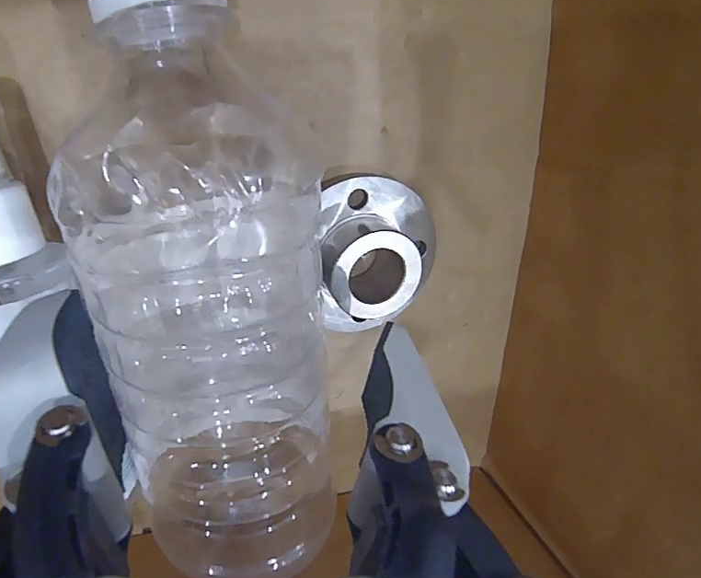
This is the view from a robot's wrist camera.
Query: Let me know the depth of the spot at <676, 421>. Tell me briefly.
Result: 5.6 inches.
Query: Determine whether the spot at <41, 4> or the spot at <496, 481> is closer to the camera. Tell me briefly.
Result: The spot at <41, 4> is closer to the camera.
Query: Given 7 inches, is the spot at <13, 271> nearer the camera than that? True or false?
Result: true
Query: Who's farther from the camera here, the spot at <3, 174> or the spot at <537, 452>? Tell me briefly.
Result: The spot at <537, 452>, by depth.
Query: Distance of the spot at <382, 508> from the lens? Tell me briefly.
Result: Roughly 3.3 inches from the viewpoint.
